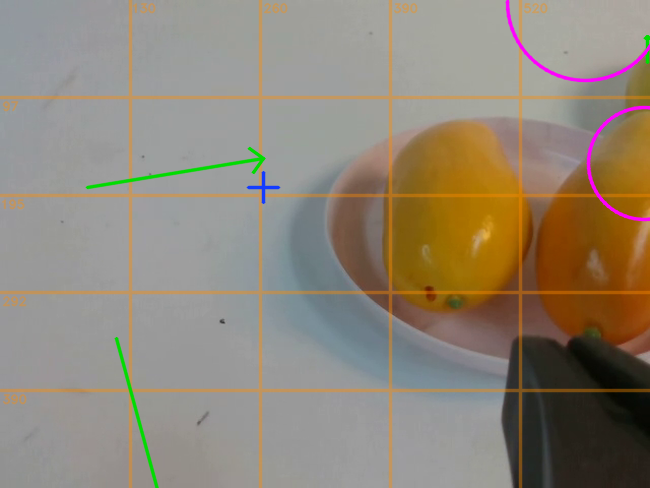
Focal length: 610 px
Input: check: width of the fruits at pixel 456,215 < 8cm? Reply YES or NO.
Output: YES.
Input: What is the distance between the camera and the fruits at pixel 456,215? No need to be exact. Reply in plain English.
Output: From the lens, the fruits at pixel 456,215 is about 24cm away.
